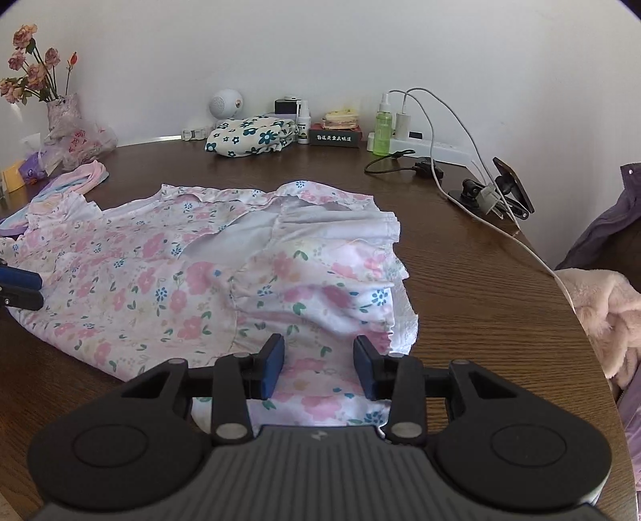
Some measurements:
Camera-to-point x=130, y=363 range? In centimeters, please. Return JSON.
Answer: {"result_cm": 14.5}
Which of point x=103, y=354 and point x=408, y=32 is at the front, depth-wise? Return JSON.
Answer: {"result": "point x=103, y=354"}
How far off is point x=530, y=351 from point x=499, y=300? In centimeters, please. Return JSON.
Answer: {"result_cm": 5.6}
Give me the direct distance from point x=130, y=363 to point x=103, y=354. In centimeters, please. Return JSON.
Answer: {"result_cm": 2.7}
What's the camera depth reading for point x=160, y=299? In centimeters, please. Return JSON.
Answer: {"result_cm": 18.9}
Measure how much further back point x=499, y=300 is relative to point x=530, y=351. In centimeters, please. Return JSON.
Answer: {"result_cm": 4.5}
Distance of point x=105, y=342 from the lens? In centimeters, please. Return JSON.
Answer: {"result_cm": 15.8}
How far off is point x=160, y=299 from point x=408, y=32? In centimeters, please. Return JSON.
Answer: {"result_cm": 69.6}
